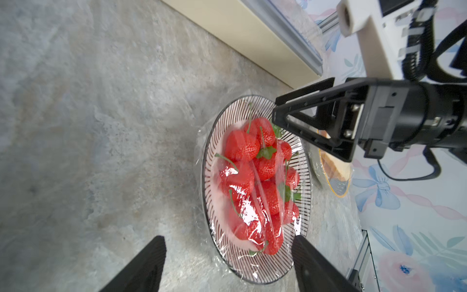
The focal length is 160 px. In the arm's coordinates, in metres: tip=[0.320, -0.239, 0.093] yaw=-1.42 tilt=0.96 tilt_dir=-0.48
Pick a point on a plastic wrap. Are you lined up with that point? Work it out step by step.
Plastic wrap: at (253, 202)
Going straight down, the gripper lands at: (176, 223)
Gap right in the picture ≈ 0.066 m
Gap up in the picture ≈ 0.017 m
Picture right, in the arm's axes = (cos(yaw), sin(yaw)) = (cos(-1.42), sin(-1.42)) = (0.150, -0.989)
Picture up, in the arm's axes = (-sin(yaw), cos(yaw)) = (0.989, 0.150)
Move = gap right · picture right + gap up · picture up = 0.066 · (0.150, -0.989) + 0.017 · (0.989, 0.150) = (0.027, -0.063) m
Target = tip + move = (0.320, -0.239) + (0.027, -0.063) = (0.347, -0.302) m
Distance to move = √(0.027² + (-0.063)²) = 0.069 m
Lined up (within 0.02 m)? 0.069 ≥ 0.02, so no
